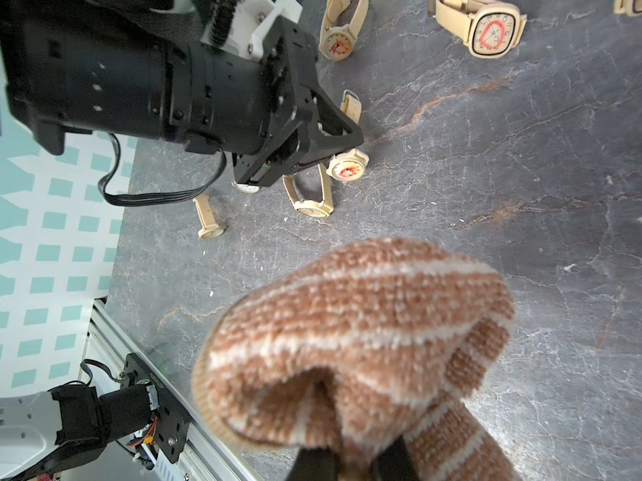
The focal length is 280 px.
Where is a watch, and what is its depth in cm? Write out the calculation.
Pixel: (486, 23)
Edges: (446, 29), (523, 29)
Span in pixels = 523 - 446 = 77 px
Physical span ≈ 5.9 cm
Distance from the camera = focal length · physical span / span in pixels = 280 · 5.9 / 77 = 21.5 cm
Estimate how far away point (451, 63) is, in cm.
25.0
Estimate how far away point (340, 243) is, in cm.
29.3
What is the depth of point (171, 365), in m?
0.434
